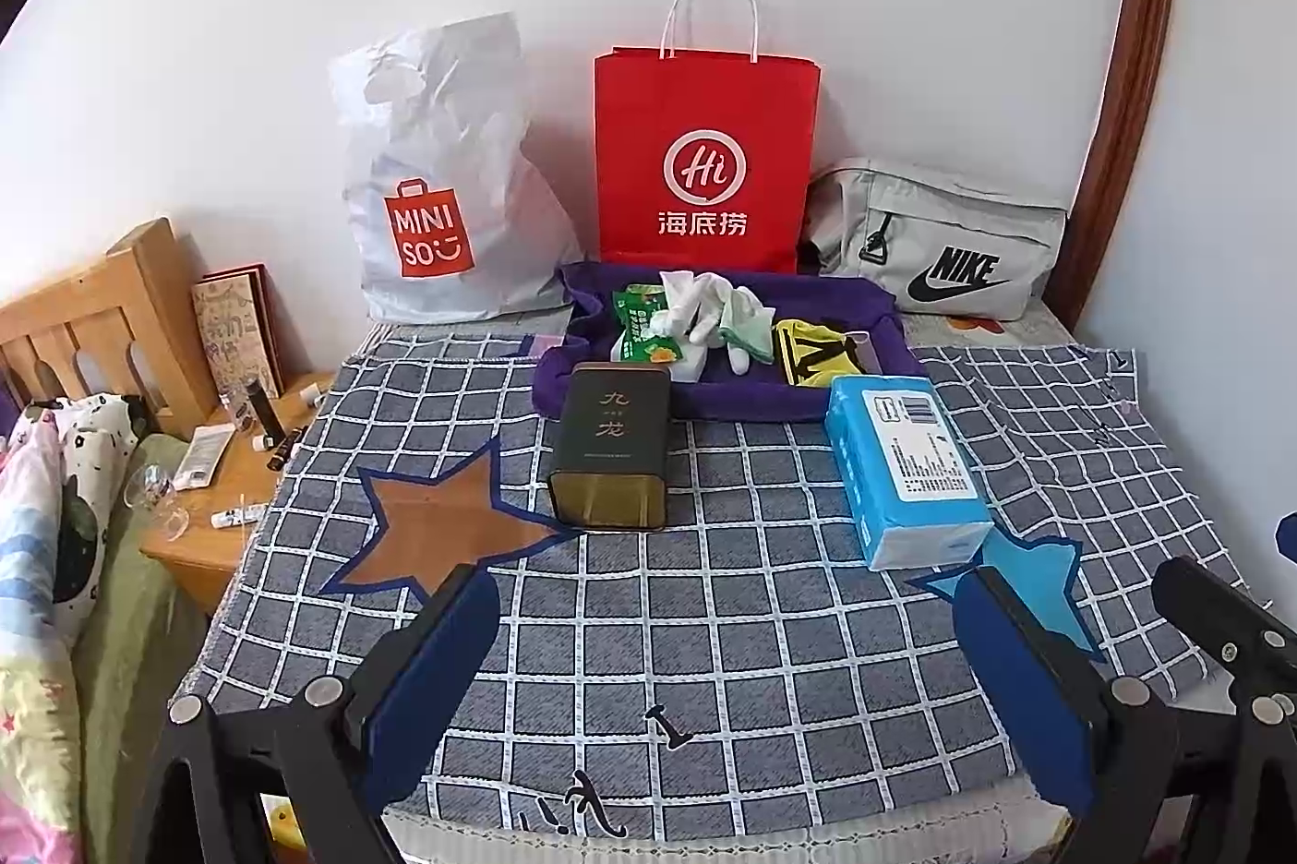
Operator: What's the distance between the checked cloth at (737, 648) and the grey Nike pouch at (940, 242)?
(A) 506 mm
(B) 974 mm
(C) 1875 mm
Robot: (A) 506 mm
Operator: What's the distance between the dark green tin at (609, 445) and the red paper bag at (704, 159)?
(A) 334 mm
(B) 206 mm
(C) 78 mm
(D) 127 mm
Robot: (A) 334 mm
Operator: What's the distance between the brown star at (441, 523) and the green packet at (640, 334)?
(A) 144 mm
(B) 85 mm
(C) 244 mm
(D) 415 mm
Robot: (C) 244 mm
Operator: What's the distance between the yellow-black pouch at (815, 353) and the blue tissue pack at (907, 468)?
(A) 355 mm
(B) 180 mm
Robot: (B) 180 mm
